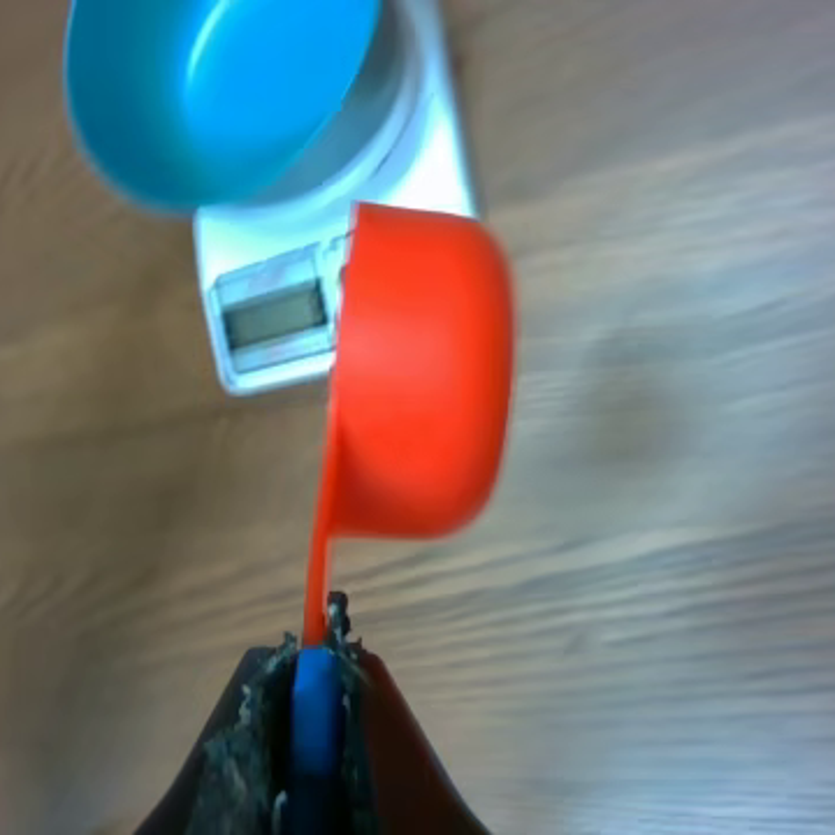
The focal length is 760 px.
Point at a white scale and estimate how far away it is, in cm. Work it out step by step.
Location: (383, 158)
Edges: (214, 350), (451, 83)
Size in pixels = √((451 - 214)² + (350 - 83)²) = 357 px
Real size ≈ 18.3 cm
Distance = focal length × real size / size in pixels = 760 × 18.3 / 357 = 39.0 cm
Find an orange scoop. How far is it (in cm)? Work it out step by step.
Location: (420, 379)
Edges: (328, 424), (501, 444)
Size in pixels = √((501 - 328)² + (444 - 424)²) = 174 px
Real size ≈ 2.7 cm
Distance = focal length × real size / size in pixels = 760 × 2.7 / 174 = 11.8 cm
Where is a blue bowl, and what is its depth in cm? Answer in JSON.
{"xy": [209, 80], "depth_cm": 40.0}
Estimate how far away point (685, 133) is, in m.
0.330
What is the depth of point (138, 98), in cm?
38.7
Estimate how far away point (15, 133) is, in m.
0.526
